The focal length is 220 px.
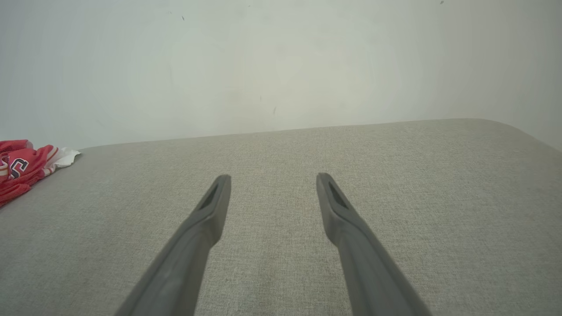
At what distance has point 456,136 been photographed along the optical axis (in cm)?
34.6

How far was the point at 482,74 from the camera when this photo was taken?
0.487 meters

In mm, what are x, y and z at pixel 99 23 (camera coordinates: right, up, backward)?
(-480, 397, -538)

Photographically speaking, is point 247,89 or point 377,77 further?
point 247,89

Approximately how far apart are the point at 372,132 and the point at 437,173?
0.155 metres

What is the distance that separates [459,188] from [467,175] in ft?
0.106

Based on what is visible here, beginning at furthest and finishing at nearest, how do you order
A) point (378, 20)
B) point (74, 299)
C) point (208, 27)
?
point (208, 27) > point (378, 20) > point (74, 299)

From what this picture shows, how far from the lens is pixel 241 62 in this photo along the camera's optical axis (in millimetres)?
548

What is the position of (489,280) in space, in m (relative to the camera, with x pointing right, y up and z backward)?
(0.157, -0.080, -0.155)

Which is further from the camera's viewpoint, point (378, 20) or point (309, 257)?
point (378, 20)

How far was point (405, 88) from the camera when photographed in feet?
1.733

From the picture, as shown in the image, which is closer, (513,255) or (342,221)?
(342,221)

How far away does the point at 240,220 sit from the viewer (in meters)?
0.239

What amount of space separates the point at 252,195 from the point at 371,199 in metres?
0.139

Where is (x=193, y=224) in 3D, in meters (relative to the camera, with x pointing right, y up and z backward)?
(-0.033, -0.019, -0.081)

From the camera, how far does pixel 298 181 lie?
0.916 ft

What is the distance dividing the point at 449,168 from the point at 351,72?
0.358 metres

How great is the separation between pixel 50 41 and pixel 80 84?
5.23 inches

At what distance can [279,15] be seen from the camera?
48.5 cm

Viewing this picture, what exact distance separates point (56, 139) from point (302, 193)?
0.994 metres

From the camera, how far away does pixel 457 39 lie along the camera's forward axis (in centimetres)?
46.1

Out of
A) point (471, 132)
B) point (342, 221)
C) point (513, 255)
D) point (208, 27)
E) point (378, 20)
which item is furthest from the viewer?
point (208, 27)

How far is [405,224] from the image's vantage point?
0.675ft
